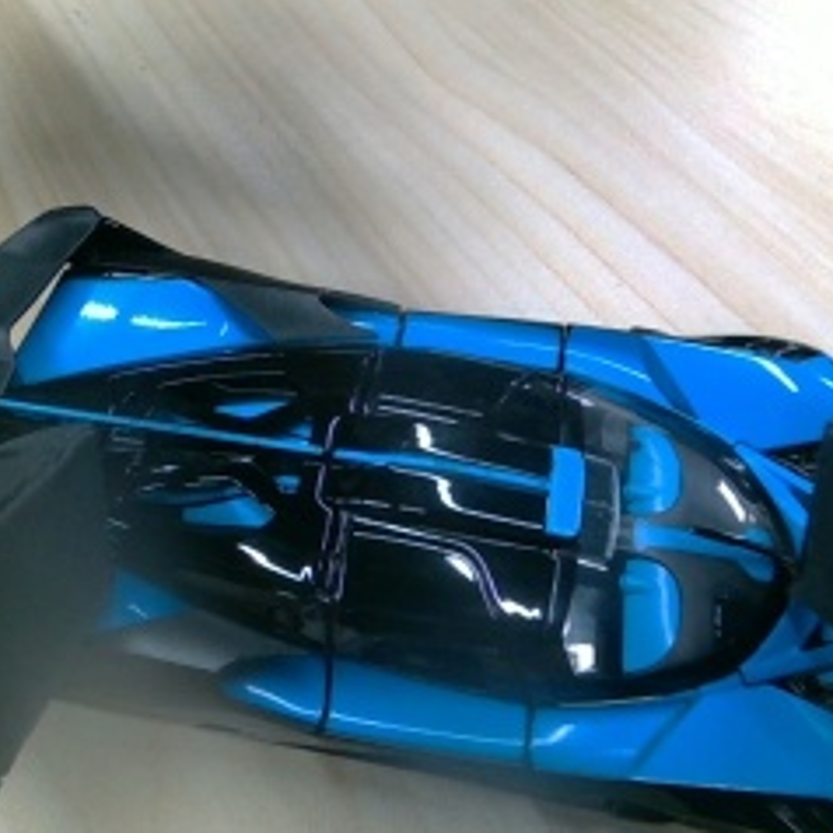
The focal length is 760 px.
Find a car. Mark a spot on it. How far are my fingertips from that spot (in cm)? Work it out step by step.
Where the fingertips would meet: at (447, 456), depth ≈ 11.2 cm
Car: at (456, 512), depth ≈ 9.1 cm
Ahead = object depth − fingertip depth = 9.1 − 11.2 = -2.1 cm
Right of the fingertips ≈ -0.1 cm
Down from the fingertips ≈ 0.5 cm
Distance = √(ahead² + right² + down²) = √((-2.1)² + (-0.1)² + 0.5²) = 2.2 cm
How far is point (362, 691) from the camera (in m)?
0.09
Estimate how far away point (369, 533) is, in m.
0.09
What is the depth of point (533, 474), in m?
0.09
